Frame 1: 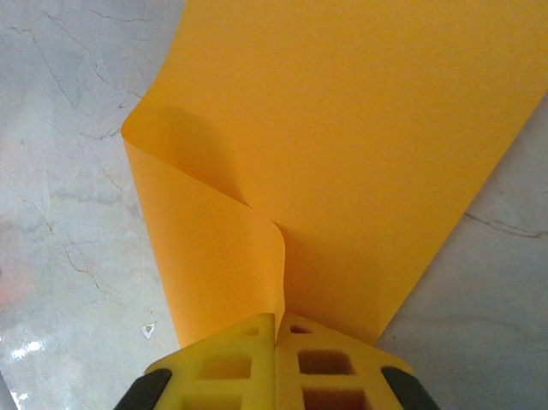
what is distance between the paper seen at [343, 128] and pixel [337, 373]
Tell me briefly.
Looks like 5.5 cm.
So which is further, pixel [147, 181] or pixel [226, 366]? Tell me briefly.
Pixel [147, 181], by depth.
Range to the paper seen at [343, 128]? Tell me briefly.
Roughly 7.9 cm from the viewpoint.
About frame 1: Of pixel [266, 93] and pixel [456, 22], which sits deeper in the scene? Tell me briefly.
Probably pixel [266, 93].
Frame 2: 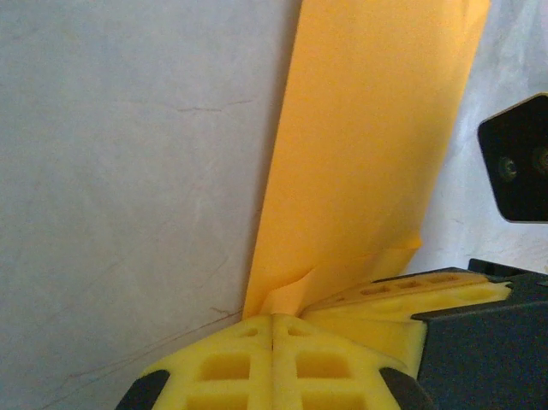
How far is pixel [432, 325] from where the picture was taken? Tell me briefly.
Roughly 8.2 cm from the viewpoint.
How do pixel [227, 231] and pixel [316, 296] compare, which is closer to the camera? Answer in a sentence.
Pretty sure it's pixel [227, 231].
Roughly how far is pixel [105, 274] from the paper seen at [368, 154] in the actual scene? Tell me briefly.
Estimated: 8.2 cm.
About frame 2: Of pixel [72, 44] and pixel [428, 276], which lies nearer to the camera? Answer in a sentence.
The closer one is pixel [72, 44].
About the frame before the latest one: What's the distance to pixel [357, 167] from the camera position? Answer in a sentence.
I'd say 7.8 cm.
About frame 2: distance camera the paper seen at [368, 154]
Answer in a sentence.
I'd say 10.7 cm.
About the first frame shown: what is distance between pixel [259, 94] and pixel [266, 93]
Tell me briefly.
Estimated: 0.2 cm.
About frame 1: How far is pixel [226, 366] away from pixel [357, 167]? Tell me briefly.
Best guess: 5.3 cm.
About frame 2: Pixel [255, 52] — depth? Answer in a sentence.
It's about 6.9 cm away.
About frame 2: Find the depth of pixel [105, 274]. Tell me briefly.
Around 6.4 cm.
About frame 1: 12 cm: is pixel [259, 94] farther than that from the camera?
No.
